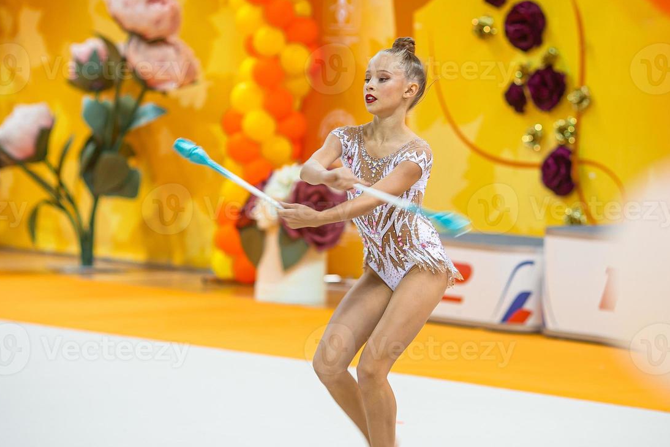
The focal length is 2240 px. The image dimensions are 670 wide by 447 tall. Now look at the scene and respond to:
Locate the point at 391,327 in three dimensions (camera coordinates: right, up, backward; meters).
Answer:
(0.14, -0.27, -5.76)

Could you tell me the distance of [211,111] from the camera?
1639cm

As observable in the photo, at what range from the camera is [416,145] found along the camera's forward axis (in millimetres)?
5986

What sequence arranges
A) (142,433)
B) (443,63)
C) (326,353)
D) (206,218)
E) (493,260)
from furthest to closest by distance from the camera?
(206,218) → (443,63) → (493,260) → (142,433) → (326,353)

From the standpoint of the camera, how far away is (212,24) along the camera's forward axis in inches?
647

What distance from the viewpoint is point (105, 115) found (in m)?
15.9

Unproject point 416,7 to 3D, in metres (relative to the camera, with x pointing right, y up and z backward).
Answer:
(0.53, 1.39, -14.40)

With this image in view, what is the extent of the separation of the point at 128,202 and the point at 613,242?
6951mm

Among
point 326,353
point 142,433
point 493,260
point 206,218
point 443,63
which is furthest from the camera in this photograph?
point 206,218

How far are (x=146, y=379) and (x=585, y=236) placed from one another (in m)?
3.06

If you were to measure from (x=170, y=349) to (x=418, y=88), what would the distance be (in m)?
4.55

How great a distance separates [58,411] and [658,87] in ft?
17.4

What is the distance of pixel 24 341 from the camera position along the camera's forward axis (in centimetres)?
1056

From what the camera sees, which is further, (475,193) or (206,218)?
(206,218)

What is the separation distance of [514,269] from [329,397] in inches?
129

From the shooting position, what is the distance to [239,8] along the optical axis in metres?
14.4

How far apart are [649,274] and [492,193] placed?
9.62 feet

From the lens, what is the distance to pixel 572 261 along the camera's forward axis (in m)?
11.4

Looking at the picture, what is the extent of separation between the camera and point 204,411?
8039mm

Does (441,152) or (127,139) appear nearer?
(441,152)

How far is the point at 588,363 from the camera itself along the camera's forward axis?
34.1 ft

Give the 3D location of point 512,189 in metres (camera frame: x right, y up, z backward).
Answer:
(1.07, 0.21, -13.52)

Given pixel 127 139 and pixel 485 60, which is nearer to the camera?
pixel 485 60
